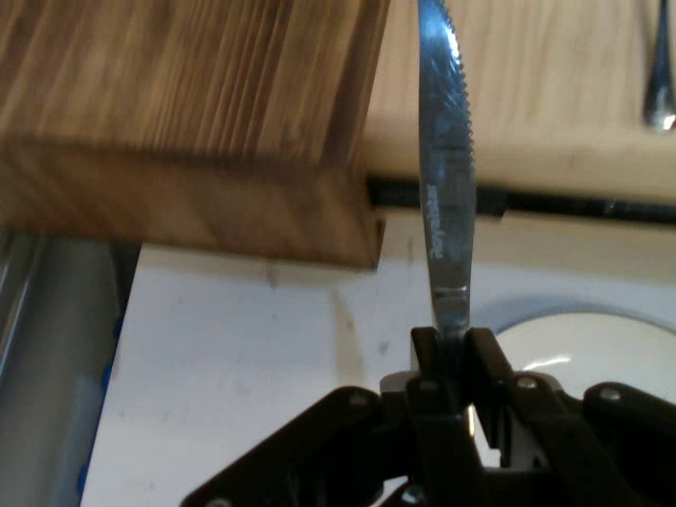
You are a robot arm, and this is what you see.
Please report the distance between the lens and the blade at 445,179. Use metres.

0.17 m.

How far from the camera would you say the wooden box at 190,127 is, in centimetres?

33 cm.

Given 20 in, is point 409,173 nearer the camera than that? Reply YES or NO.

YES.

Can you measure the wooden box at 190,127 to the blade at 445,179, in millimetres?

204 mm.

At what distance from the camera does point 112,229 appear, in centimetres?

44 cm.

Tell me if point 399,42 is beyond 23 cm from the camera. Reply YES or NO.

YES.

